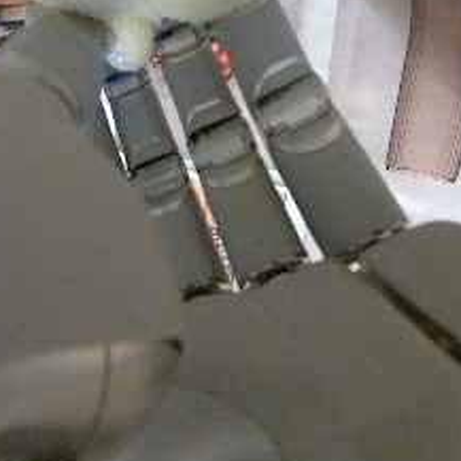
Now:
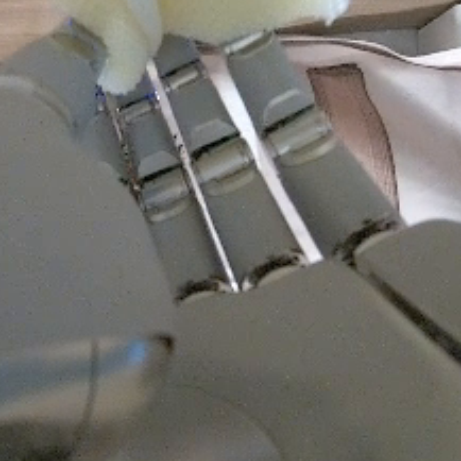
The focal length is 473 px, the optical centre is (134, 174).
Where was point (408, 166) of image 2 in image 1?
out of view
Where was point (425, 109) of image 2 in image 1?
out of view
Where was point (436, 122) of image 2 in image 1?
out of view
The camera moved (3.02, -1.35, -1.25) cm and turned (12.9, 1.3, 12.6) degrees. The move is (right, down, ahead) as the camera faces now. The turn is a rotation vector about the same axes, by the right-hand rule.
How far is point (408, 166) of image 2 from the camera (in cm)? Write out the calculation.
In image 1: out of view, so can't triangulate
Estimated depth ≈ 38.0 cm
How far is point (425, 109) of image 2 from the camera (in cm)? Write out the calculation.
In image 1: out of view, so can't triangulate
Estimated depth ≈ 39.8 cm
